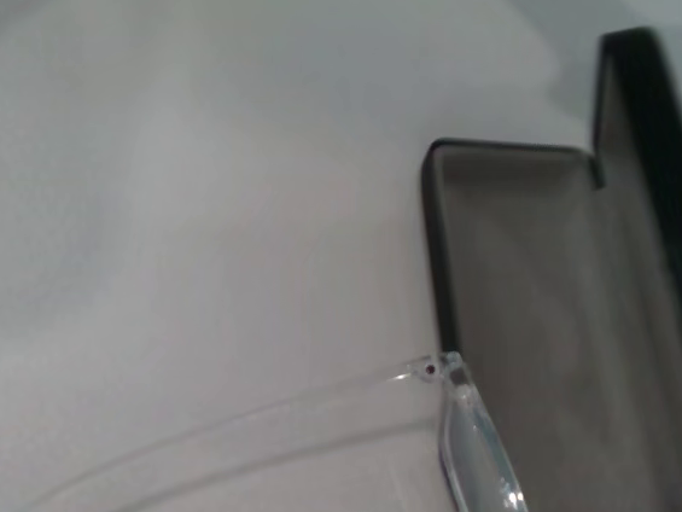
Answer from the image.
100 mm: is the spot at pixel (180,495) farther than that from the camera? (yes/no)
Yes.
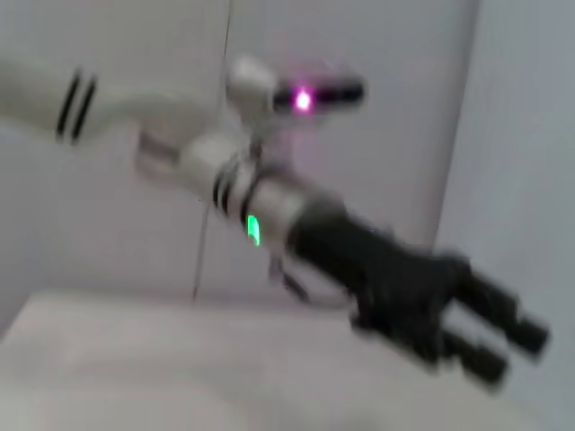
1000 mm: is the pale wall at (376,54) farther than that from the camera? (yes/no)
No.
